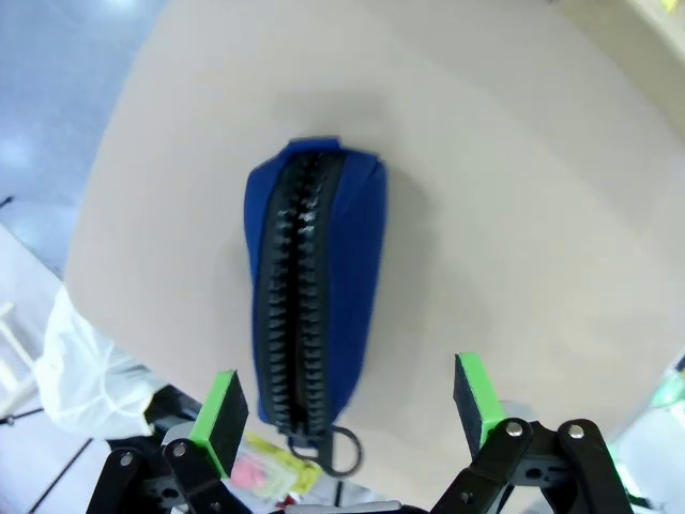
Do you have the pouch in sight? Yes
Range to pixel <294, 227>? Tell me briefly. The camera is 200 millimetres from pixel <294, 227>.
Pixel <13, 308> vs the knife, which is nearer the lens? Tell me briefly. This photo doesn't show any knife.
